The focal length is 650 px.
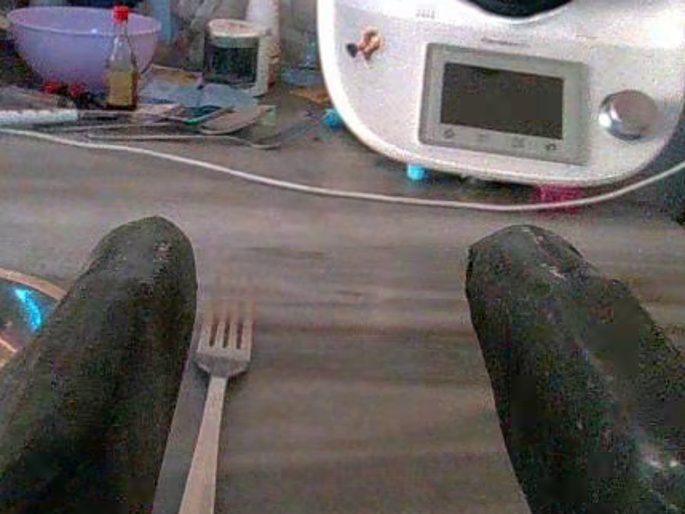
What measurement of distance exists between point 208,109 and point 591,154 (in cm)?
30.3

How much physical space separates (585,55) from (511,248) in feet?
1.50

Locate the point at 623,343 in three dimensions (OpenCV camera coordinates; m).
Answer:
(0.029, 0.009, 0.070)

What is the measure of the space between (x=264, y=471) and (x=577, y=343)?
0.565 feet

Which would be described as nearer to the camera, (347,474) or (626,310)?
(626,310)

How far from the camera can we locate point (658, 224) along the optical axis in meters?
0.48

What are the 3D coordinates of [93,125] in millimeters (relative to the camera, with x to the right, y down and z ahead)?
(-198, -105, 488)

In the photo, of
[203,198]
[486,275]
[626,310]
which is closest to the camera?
[626,310]

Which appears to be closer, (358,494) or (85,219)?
(358,494)

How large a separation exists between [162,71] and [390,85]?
0.855ft

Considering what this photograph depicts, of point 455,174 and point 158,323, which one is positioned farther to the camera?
point 455,174

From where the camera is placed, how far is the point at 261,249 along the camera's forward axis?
361 millimetres

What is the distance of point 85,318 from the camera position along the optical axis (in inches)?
2.71

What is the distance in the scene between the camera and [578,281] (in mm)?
81

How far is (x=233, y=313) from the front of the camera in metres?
0.30

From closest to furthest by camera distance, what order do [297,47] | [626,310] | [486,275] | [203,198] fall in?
[626,310], [486,275], [203,198], [297,47]

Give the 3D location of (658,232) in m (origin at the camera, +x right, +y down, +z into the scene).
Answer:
(0.217, -0.018, 0.465)

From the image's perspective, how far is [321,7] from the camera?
49.0 centimetres

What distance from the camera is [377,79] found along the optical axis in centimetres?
47.4

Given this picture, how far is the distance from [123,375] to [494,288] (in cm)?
5.4

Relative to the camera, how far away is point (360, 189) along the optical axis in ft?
1.50

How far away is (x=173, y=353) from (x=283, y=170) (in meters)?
0.39

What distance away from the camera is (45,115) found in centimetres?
47.0
